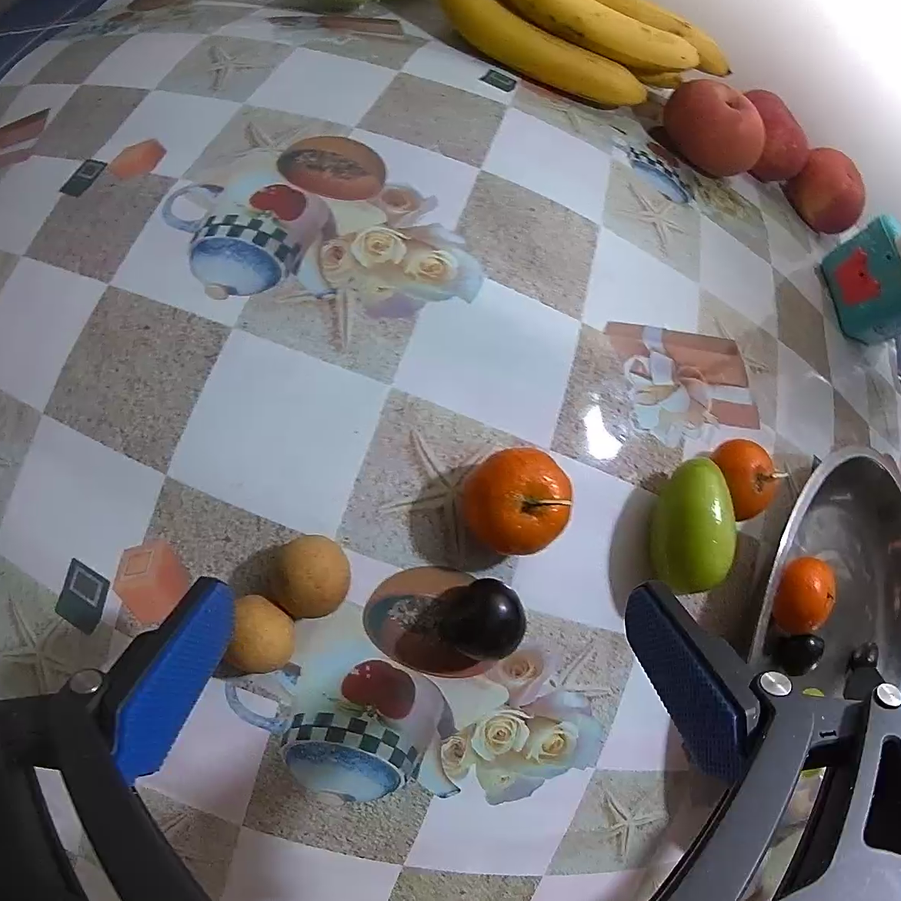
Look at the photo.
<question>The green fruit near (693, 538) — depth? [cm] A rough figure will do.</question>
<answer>Roughly 15 centimetres from the viewpoint.</answer>
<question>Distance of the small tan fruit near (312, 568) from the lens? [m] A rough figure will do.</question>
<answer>Looks like 0.13 metres.</answer>
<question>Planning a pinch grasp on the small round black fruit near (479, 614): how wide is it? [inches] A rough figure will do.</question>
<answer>About 1 inch, judging by the image.</answer>
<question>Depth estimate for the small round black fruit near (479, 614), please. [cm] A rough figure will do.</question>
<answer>Approximately 14 centimetres.</answer>
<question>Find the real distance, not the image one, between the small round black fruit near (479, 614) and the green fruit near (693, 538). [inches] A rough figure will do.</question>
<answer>Roughly 3 inches.</answer>
